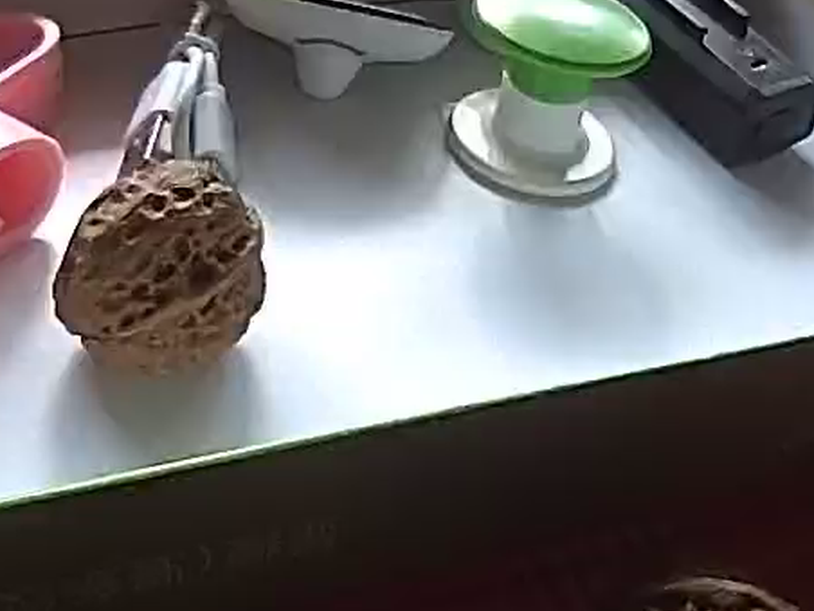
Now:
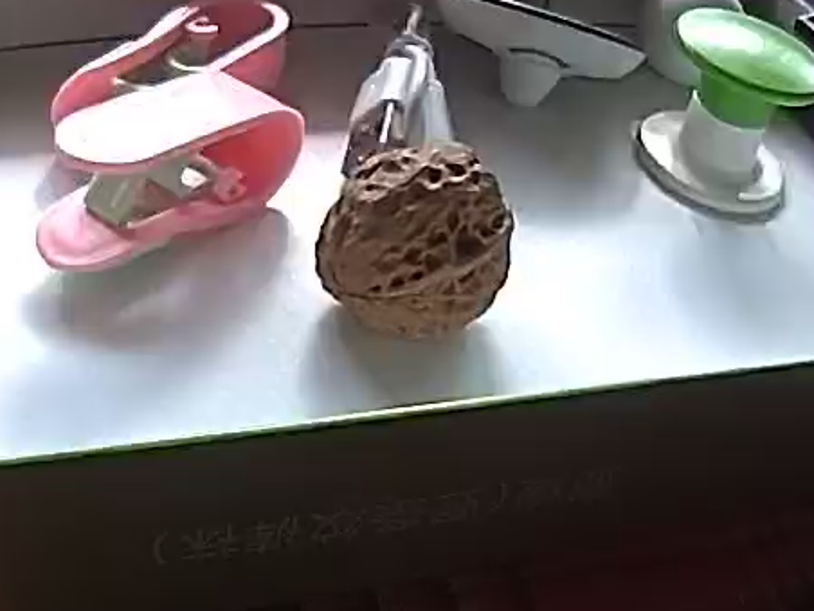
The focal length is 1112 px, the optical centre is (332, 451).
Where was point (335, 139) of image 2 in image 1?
[108, 157]
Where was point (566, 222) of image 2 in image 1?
[360, 224]
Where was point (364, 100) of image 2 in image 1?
[139, 112]
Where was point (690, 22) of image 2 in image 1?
out of view
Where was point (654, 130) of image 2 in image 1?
[467, 113]
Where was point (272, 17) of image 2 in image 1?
[43, 33]
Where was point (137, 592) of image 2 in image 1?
out of view
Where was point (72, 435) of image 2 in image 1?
out of view
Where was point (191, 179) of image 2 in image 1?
out of view
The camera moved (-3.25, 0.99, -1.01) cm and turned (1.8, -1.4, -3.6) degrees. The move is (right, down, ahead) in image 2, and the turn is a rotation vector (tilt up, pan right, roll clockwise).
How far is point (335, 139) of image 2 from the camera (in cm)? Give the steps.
Match in image 1: (108, 157)
Lens distortion: too large to triangulate
Depth ≈ 21.0 cm
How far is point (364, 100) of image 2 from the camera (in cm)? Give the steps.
Match in image 1: (139, 112)
Lens distortion: too large to triangulate
Depth ≈ 20.5 cm
